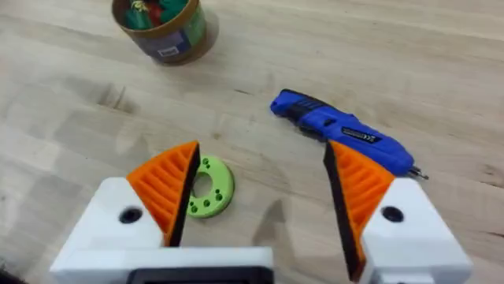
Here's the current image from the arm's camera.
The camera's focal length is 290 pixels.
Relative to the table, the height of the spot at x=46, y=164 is 0.0 cm.
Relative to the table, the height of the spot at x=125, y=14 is 9.7 cm.
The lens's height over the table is 41.6 cm.
